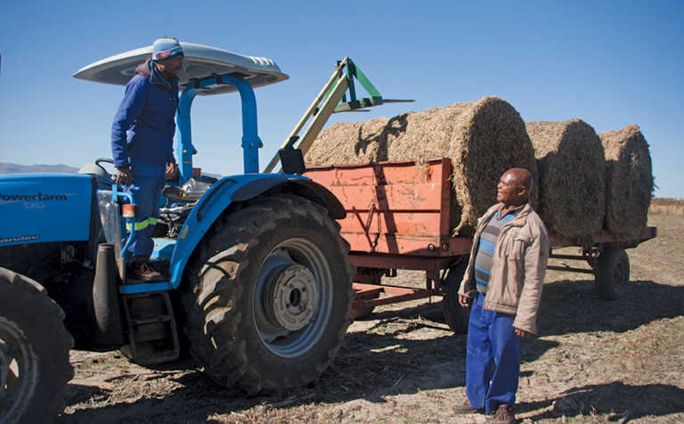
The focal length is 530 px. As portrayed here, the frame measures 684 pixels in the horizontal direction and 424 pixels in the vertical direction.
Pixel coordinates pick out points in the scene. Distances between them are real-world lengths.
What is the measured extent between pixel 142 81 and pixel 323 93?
3.32 meters

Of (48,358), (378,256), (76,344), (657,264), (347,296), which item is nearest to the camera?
(48,358)

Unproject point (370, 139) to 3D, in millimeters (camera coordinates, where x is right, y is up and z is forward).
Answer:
(365, 914, 6734)

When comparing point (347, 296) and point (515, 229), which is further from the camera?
point (347, 296)

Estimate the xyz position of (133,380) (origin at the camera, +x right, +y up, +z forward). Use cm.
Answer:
(-163, -131, 416)

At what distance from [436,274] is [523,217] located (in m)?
2.37

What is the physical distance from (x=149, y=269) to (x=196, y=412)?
992 millimetres

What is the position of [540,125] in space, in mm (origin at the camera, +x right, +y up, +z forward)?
(2818, 1235, 7602)

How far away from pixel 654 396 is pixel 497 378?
144 cm

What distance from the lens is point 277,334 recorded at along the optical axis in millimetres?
3988

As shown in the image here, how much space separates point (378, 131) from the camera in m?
6.72

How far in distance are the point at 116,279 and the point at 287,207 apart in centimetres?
126

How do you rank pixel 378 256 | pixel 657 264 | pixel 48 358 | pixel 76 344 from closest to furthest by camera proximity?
pixel 48 358 → pixel 76 344 → pixel 378 256 → pixel 657 264

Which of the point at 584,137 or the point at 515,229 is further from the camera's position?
the point at 584,137

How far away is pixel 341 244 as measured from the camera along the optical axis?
4.30 metres

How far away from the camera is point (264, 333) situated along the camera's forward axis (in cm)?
397

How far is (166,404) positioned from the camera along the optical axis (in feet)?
12.0

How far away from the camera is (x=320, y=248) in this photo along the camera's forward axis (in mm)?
4184

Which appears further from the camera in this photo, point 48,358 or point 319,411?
point 319,411

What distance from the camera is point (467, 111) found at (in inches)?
235

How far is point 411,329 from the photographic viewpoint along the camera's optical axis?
6.32m

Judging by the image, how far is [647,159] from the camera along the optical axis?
9008 mm

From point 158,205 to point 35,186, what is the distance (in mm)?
936
